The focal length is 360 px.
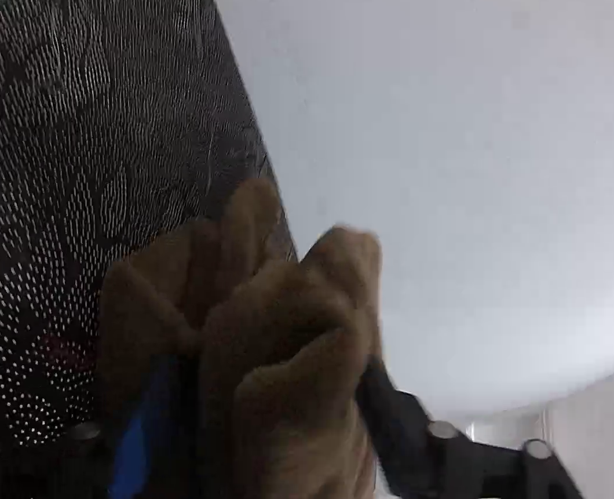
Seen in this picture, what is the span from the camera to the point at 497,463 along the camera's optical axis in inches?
2.54

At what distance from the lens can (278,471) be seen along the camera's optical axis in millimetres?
78

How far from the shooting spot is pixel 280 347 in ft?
0.32

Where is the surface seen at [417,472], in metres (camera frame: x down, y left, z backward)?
(0.047, -0.025, -0.064)

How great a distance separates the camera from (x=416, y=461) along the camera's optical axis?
6.6 cm

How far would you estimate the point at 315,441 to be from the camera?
8.4 centimetres

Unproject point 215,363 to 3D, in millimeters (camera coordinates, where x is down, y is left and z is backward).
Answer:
(32, 26, -96)

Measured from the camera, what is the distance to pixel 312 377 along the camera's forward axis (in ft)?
0.28

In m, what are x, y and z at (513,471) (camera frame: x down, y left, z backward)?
(0.051, -0.051, -0.062)

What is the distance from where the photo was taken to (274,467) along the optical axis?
0.255ft

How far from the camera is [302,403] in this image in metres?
0.08

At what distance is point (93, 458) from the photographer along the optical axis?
2.19 inches
